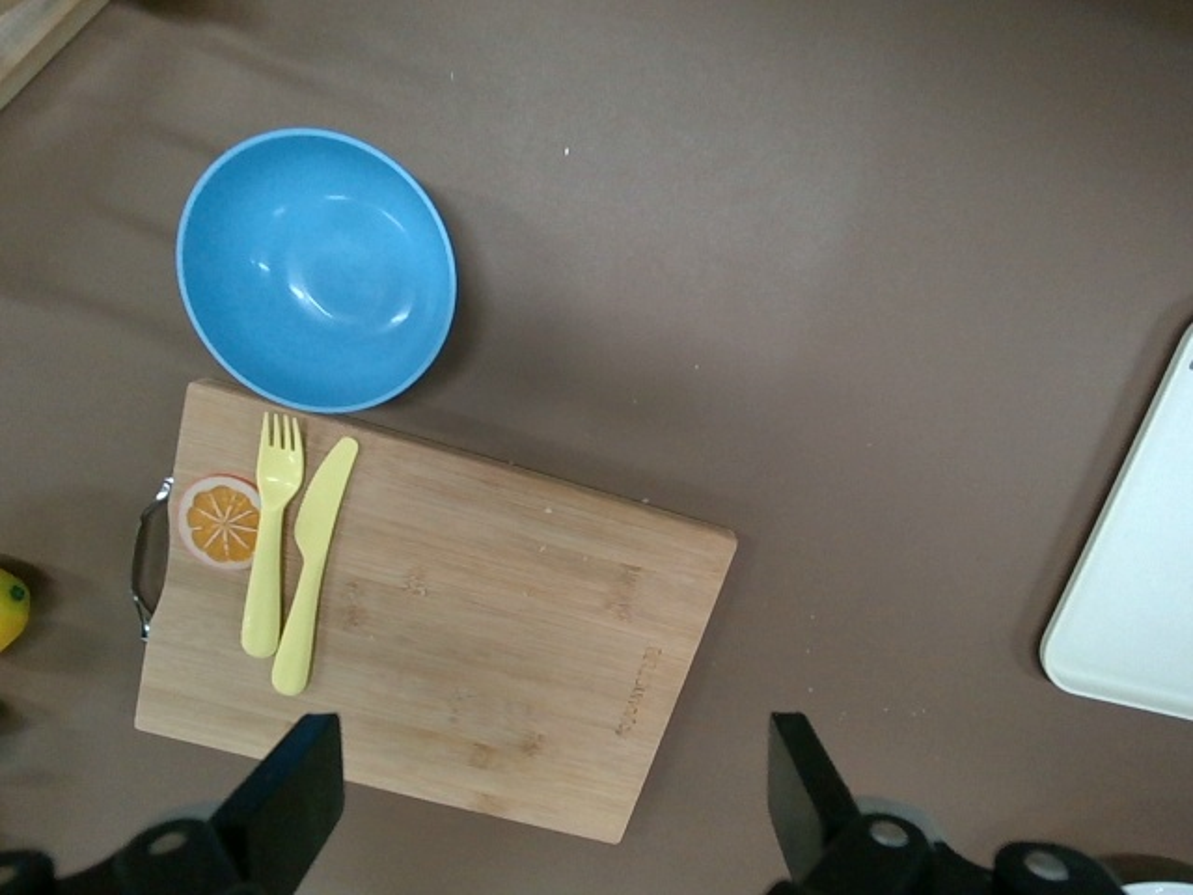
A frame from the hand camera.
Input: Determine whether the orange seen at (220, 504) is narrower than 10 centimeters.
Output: yes
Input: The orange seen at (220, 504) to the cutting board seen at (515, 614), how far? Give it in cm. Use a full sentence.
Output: From the orange seen at (220, 504) to the cutting board seen at (515, 614) it is 18.4 centimeters.
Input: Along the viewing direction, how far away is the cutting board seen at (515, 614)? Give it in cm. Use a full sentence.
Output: The camera is separated from the cutting board seen at (515, 614) by 44.5 centimeters.
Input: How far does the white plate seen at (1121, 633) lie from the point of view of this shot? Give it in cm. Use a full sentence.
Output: The white plate seen at (1121, 633) appears at a camera distance of 47.0 centimeters.
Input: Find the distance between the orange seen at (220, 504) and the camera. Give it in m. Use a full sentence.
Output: The orange seen at (220, 504) appears at a camera distance of 0.417 meters.
